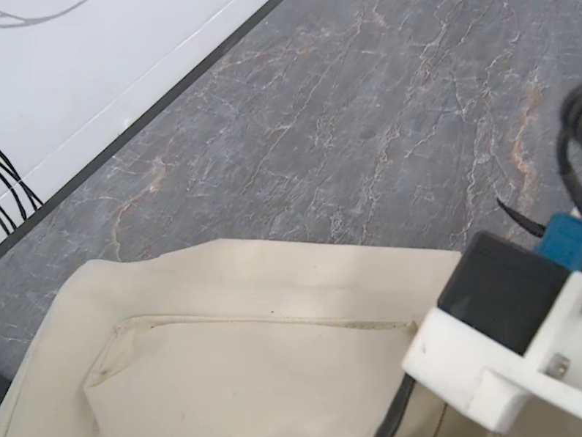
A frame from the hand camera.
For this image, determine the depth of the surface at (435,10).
Approx. 0.459 m.
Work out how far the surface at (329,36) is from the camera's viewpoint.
Approx. 0.477 m.
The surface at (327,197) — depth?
Approx. 0.373 m.
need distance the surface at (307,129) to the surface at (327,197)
Approx. 0.070 m.
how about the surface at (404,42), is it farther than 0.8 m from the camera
No.
